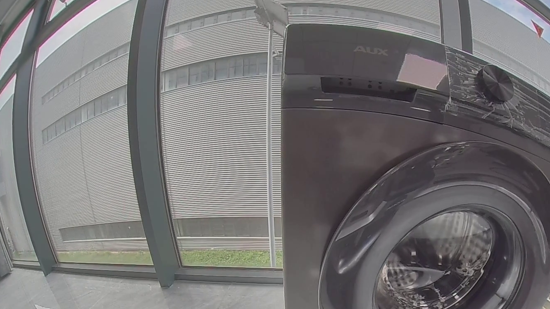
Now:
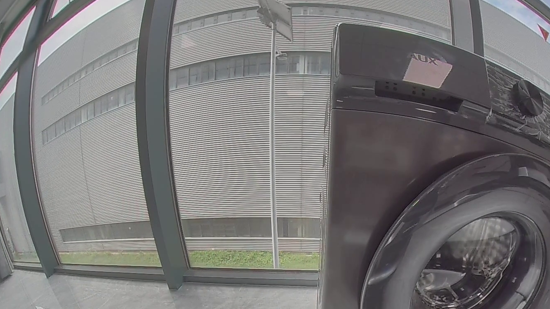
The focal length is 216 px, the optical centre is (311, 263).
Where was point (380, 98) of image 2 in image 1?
[332, 94]
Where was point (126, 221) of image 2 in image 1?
[125, 219]
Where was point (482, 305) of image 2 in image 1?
[460, 305]
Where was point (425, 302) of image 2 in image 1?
[398, 300]
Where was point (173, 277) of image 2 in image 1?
[164, 275]
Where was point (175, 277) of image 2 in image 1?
[166, 275]
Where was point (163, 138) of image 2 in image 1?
[155, 139]
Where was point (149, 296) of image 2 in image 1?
[142, 294]
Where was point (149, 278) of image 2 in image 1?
[142, 276]
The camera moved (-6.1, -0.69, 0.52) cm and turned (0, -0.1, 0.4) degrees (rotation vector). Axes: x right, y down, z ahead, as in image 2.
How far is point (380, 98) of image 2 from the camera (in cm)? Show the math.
In image 1: (332, 94)
Lens distortion: too large to triangulate
Estimated depth ~ 21.5 cm
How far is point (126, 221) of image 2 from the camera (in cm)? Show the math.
In image 1: (125, 219)
Lens distortion: too large to triangulate
Estimated depth ~ 103.9 cm
